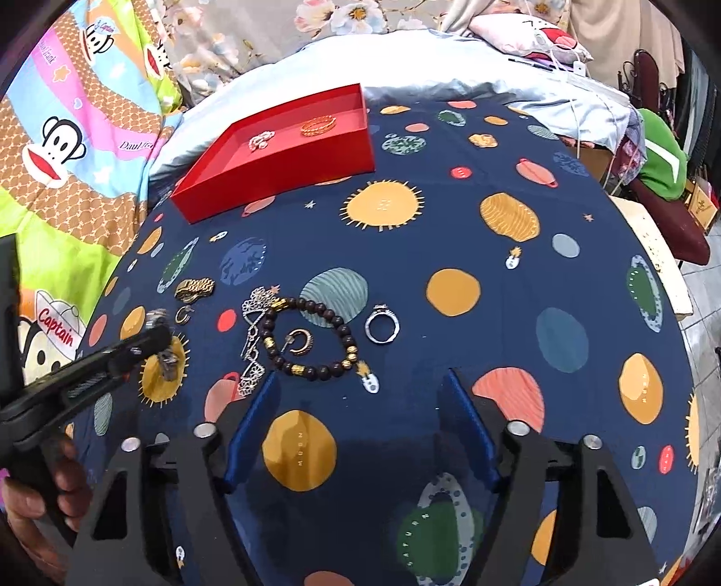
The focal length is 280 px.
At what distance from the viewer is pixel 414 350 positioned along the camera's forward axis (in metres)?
0.16

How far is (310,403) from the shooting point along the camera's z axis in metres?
0.15

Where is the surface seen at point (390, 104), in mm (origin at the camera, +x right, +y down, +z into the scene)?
(48, -338, 386)

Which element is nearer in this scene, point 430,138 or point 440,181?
point 440,181

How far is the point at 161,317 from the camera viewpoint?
175 millimetres

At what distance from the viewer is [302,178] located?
26.3 cm

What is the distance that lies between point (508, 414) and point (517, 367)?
0.03 meters

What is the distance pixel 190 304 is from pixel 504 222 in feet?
0.91

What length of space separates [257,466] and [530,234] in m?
0.25

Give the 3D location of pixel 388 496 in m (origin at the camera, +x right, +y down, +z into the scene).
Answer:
(0.013, 0.098, 0.116)

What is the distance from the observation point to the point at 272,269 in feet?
0.71

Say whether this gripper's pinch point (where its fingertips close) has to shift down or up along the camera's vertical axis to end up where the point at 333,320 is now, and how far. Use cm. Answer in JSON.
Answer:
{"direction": "up", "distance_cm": 2.6}

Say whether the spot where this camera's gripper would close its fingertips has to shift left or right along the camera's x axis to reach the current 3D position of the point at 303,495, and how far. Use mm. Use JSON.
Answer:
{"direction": "left", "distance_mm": 33}

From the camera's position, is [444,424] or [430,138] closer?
[444,424]

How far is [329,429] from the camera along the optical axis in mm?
142

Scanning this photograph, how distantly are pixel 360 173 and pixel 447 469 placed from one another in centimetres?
26.4

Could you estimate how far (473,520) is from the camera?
0.325ft

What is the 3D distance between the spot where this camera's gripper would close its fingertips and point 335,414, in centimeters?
3.5

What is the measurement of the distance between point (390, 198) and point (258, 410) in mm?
203

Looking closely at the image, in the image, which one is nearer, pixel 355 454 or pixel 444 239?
pixel 355 454

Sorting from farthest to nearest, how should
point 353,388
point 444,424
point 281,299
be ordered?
1. point 281,299
2. point 353,388
3. point 444,424

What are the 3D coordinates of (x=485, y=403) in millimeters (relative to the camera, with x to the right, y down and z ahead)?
(43, 34, 86)

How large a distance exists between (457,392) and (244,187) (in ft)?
0.93

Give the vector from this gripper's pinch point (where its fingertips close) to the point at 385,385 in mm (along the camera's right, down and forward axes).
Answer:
(12, 9, 21)

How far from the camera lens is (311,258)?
0.701ft

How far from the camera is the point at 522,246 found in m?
0.18

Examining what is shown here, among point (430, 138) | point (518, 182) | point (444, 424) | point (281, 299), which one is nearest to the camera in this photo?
point (444, 424)
